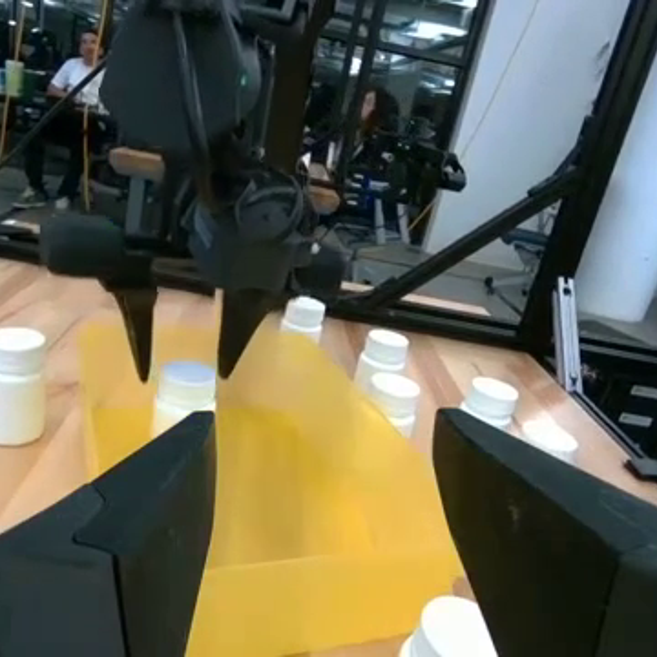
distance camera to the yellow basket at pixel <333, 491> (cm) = 41
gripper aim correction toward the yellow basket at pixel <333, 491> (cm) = right 3; down 19
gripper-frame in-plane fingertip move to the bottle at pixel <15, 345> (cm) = left 17; down 8
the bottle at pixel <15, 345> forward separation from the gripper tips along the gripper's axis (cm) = 25
